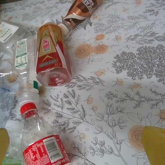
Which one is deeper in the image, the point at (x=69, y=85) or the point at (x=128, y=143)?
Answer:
the point at (x=69, y=85)
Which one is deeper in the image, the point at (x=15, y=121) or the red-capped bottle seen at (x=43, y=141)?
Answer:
the point at (x=15, y=121)
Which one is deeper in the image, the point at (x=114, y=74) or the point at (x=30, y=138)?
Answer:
the point at (x=114, y=74)
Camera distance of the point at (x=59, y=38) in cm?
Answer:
29.4 centimeters
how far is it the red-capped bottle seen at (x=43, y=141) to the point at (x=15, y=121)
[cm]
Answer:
8.3 centimeters
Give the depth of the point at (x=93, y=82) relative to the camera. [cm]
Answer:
28.3 centimeters
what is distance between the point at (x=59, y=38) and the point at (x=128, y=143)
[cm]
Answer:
24.4 centimeters
